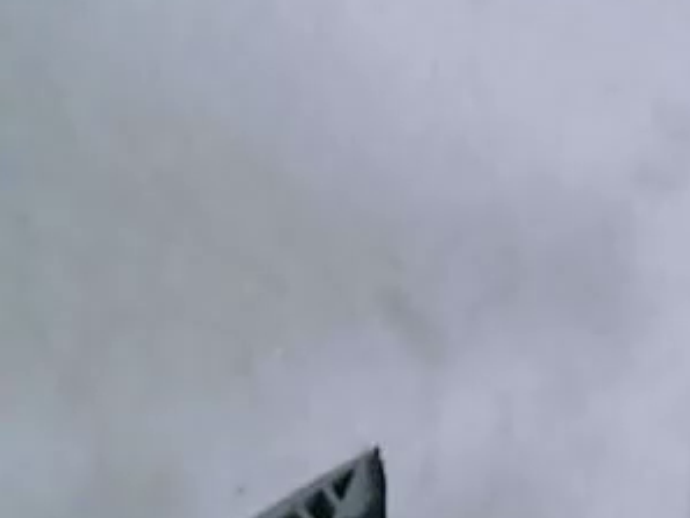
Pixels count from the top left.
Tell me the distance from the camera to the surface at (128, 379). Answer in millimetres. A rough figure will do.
The surface at (128, 379) sits about 151 mm away.
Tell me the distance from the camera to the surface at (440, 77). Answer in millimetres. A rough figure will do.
The camera is 151 mm from the surface at (440, 77).
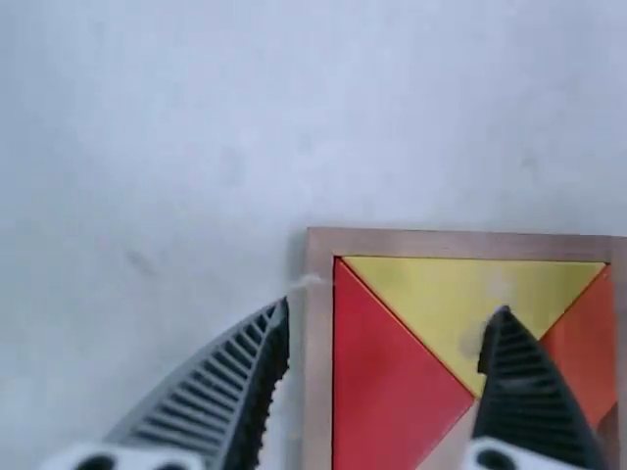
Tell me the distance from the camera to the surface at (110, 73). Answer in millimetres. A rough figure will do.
The surface at (110, 73) sits about 158 mm away.
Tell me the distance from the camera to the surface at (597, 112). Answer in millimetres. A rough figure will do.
The camera is 173 mm from the surface at (597, 112).
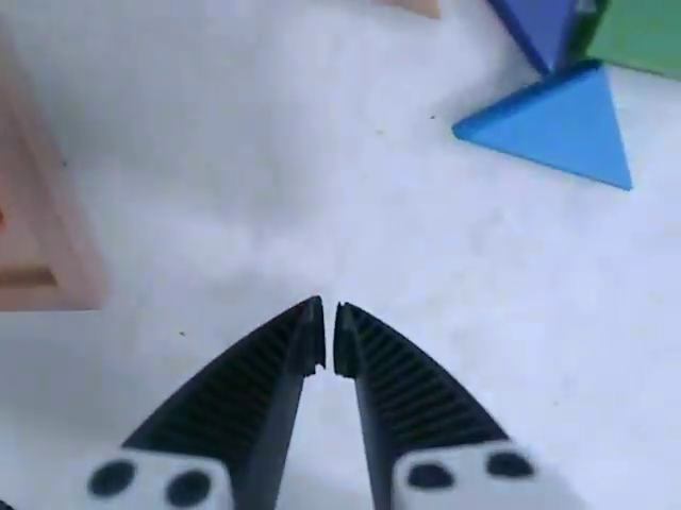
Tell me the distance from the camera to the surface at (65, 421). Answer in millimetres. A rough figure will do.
The surface at (65, 421) sits about 194 mm away.
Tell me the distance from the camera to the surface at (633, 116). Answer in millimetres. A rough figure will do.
The camera is 119 mm from the surface at (633, 116).
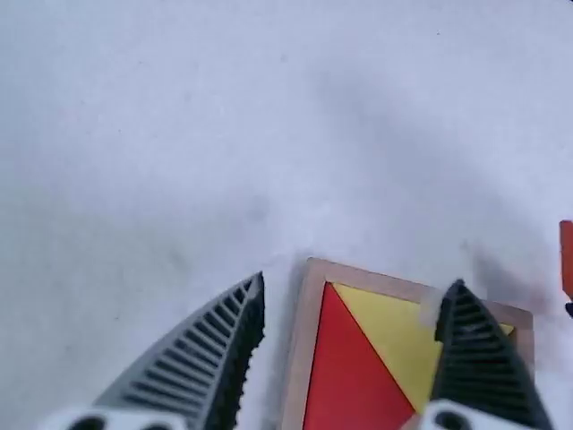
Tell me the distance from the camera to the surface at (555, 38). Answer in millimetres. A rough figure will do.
The surface at (555, 38) sits about 277 mm away.
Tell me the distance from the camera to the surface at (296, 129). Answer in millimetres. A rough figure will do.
The camera is 212 mm from the surface at (296, 129).
